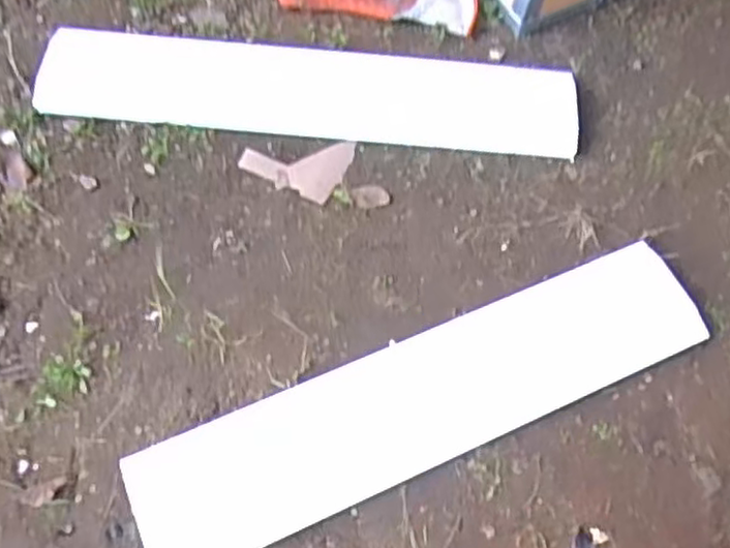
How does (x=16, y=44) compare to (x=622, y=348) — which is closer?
(x=622, y=348)

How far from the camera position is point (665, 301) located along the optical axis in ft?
1.953

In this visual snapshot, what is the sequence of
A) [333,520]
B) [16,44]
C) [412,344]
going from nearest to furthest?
[333,520]
[412,344]
[16,44]

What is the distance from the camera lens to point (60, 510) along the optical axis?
52.6 cm

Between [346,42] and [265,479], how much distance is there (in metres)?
0.458

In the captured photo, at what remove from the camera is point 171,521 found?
0.508 m

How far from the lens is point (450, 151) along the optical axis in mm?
686

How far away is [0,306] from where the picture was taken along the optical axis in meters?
0.595

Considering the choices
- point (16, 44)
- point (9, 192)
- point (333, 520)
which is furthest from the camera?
point (16, 44)

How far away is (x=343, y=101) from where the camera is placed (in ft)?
2.324

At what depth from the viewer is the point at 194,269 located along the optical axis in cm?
61.4

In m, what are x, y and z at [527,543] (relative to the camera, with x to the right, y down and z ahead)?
(0.122, 0.201, 0.523)

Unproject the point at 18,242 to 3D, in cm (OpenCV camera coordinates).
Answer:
(-31.1, -2.8, 62.8)

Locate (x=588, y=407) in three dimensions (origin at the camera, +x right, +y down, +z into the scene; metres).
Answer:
(0.182, 0.109, 0.570)

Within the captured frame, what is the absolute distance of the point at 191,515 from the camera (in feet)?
1.681

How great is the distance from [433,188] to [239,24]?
29.3cm

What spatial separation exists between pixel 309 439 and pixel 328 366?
0.061 m

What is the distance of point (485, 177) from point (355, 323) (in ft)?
0.647

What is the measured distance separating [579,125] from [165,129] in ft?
1.327

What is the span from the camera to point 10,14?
2.436 ft

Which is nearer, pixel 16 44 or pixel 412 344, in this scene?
pixel 412 344

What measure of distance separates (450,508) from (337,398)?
0.120 metres

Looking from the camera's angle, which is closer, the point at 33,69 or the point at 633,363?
the point at 633,363
